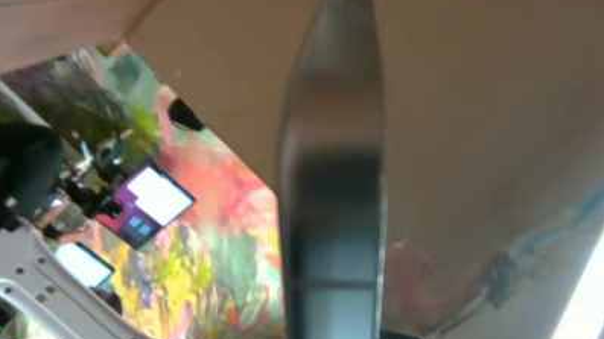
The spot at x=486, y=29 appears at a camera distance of 0.8 m.
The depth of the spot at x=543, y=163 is 0.8 m.
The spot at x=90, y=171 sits 2.1 m from the camera.
